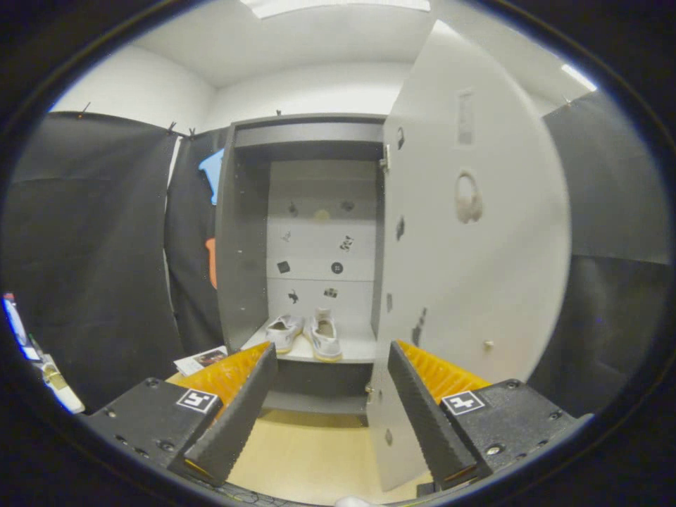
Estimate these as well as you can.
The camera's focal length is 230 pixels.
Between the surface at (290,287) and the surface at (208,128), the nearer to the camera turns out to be the surface at (290,287).
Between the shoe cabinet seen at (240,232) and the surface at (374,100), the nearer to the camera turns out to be the shoe cabinet seen at (240,232).
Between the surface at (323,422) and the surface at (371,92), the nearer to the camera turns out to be the surface at (323,422).
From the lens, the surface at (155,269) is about 868mm away.
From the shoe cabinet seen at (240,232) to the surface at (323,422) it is 725mm.
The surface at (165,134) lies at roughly 801mm from the camera.
